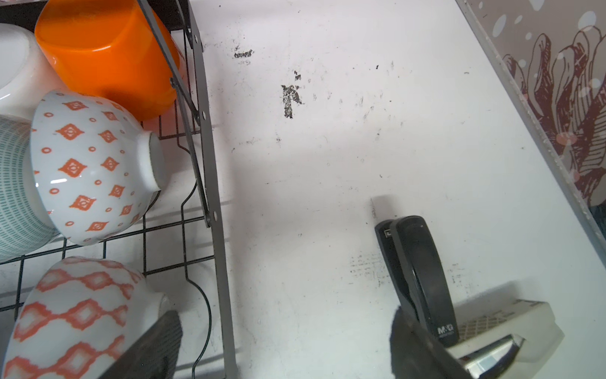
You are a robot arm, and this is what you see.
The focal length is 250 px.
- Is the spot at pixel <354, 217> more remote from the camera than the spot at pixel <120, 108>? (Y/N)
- Y.
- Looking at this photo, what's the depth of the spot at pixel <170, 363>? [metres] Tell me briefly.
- Looks like 0.086 metres.
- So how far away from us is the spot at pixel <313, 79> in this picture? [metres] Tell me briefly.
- 0.325 metres.
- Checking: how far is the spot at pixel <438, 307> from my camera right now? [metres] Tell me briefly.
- About 0.216 metres from the camera.
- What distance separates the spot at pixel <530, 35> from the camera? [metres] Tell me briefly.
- 0.375 metres or so.
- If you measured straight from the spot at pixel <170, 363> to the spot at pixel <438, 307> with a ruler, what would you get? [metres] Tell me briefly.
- ~0.205 metres
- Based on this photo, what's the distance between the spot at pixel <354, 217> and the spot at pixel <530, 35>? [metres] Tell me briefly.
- Approximately 0.374 metres.
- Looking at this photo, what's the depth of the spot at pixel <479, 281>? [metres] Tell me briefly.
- Looks like 0.265 metres.
